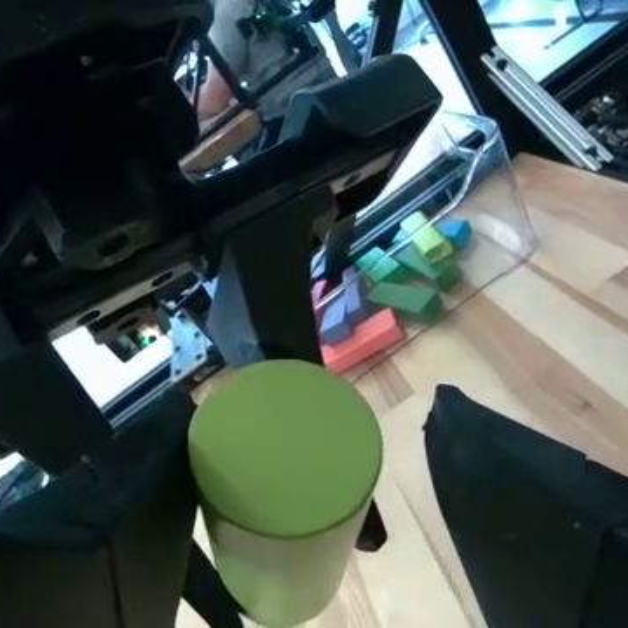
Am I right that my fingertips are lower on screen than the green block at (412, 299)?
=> yes
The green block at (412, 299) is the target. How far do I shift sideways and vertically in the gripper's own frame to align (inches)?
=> 4.6 inches to the right; 3.5 inches down
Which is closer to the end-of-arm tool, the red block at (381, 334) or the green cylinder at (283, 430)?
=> the green cylinder
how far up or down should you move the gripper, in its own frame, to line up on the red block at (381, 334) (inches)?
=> 4.5 inches down
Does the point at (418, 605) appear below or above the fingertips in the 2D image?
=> below
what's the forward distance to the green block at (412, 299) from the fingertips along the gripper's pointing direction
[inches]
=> 14.0 inches
